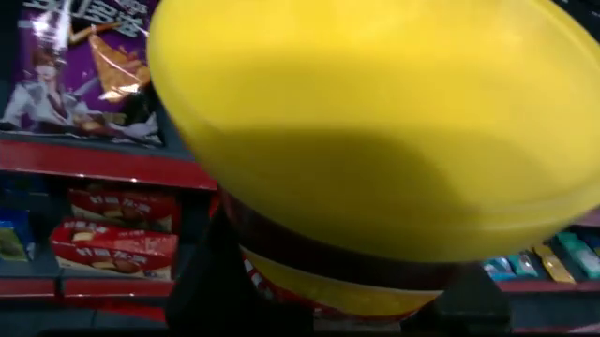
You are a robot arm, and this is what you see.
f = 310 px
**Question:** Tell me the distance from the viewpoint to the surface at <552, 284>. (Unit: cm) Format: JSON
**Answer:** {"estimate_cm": 112.3}

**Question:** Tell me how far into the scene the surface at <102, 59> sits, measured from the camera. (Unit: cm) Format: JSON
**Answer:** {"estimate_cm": 40.4}

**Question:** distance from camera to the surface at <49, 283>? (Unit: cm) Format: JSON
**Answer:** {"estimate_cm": 67.5}

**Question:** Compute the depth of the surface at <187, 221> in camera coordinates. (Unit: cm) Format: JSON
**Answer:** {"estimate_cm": 84.7}

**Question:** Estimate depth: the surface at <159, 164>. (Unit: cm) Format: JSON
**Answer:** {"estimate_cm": 46.9}

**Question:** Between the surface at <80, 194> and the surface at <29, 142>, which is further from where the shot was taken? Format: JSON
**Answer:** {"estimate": "surface at <80, 194>"}

